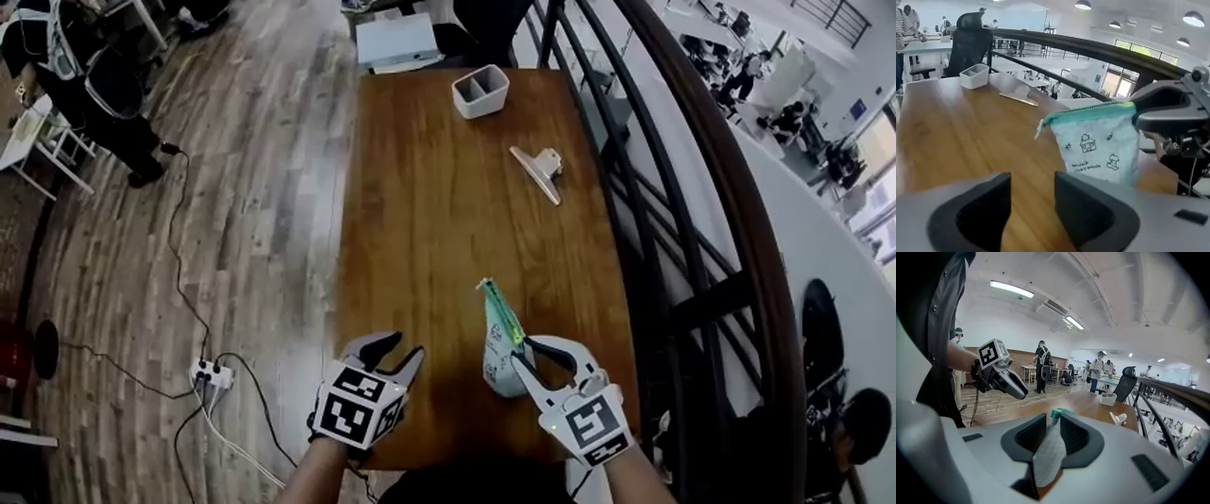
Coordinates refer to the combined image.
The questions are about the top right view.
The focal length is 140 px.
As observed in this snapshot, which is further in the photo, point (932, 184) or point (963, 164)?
point (963, 164)

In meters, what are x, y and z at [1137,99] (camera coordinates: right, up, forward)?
(0.121, 0.034, 0.189)

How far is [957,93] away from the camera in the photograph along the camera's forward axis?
49.2 centimetres

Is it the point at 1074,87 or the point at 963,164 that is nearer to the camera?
the point at 963,164

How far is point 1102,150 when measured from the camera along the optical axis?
186mm

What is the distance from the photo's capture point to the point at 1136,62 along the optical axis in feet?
1.589

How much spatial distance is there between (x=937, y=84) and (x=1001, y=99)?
34.7 cm

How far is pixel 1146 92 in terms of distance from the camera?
0.190m

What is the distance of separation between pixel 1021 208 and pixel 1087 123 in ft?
0.618

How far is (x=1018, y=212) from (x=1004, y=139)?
7.63 inches

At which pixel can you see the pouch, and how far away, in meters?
(1096,143), 0.183 meters

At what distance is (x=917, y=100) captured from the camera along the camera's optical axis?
381 mm

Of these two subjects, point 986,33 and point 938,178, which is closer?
point 938,178

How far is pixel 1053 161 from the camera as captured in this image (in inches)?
13.65

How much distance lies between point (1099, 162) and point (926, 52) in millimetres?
1995

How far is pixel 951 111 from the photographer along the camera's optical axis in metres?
0.392

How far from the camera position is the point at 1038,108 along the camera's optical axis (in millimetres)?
538

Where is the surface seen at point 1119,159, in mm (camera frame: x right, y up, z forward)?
(89, -46, 188)
